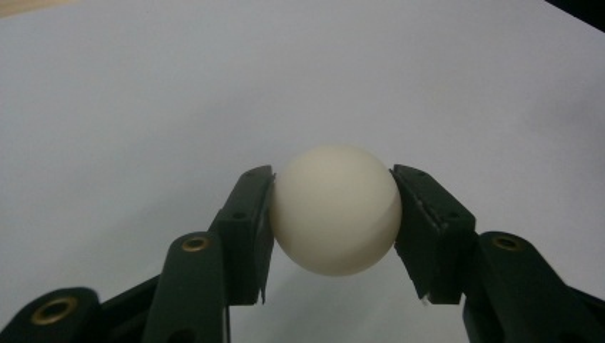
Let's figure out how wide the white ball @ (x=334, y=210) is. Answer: 3.3 centimetres.
